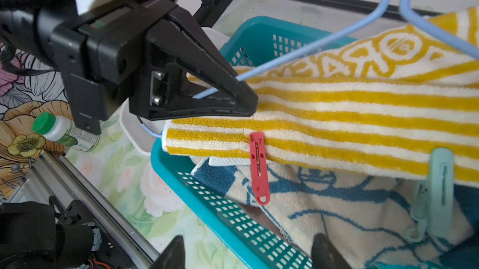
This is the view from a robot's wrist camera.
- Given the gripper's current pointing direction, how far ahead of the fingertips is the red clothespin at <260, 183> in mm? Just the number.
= 75
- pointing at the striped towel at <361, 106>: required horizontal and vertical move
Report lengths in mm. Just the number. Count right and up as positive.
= [+92, +21]
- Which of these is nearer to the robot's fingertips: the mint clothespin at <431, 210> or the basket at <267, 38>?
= mint clothespin
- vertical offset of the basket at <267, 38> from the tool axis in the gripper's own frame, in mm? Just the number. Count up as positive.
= +49
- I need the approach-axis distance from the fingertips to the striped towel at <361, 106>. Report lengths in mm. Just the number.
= 100
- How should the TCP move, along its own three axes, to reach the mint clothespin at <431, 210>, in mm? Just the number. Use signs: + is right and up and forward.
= [+137, -38, +54]
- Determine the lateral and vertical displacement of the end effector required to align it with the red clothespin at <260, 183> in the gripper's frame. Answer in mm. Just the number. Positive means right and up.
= [+9, -35]
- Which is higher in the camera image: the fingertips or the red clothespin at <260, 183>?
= the red clothespin at <260, 183>
